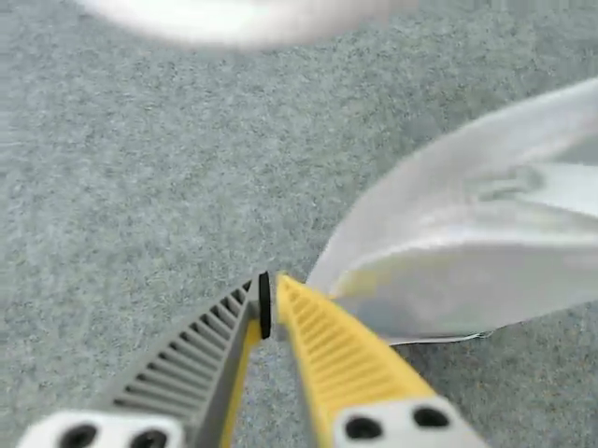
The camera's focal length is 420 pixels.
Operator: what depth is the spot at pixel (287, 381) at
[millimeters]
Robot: roughly 258mm
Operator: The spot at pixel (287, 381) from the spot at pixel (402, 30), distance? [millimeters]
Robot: roughly 281mm
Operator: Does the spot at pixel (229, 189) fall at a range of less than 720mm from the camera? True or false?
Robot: true
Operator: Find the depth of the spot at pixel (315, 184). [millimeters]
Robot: roughly 297mm
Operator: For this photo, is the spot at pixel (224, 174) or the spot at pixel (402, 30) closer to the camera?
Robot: the spot at pixel (224, 174)
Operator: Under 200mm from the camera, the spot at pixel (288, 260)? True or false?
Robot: false
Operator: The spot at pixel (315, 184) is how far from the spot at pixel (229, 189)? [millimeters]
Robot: roughly 60mm
